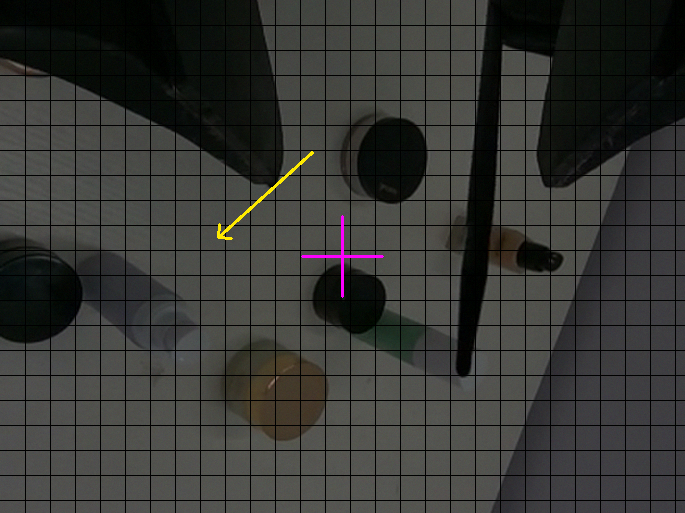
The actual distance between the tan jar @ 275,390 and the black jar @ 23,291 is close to 6.3 in.
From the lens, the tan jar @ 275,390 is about 16.4 in away.
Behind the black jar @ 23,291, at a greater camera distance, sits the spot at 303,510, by 8.1 in.
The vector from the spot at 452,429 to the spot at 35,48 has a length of 24.1 in.
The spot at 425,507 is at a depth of 25.2 in.
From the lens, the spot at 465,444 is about 25.9 in away.
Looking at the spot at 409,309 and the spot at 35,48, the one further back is the spot at 409,309.
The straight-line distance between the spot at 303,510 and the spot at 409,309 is 7.2 in.
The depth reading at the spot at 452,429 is 25.0 in.
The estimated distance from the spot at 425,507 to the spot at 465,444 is 2.9 in.
